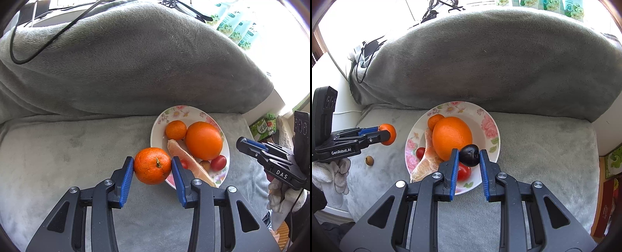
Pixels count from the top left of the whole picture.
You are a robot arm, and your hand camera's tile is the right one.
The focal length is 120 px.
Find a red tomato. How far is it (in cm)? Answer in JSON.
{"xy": [464, 171], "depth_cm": 15.4}
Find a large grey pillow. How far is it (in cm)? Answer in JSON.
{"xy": [486, 64], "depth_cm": 15.3}
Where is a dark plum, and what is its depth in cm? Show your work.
Position in the image: (469, 155)
Opposite edges: (468, 144), (470, 167)
Size in pixels = √((470 − 468)² + (167 − 144)²) = 23 px
Physical size ≈ 2.4 cm
Depth = focal length × physical size ÷ size in pixels = 120 × 2.4 ÷ 23 = 12.5 cm
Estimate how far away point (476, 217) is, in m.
0.14
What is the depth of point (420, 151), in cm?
19.9
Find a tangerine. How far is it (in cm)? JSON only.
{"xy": [393, 133], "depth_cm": 18.3}
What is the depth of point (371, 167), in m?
0.24
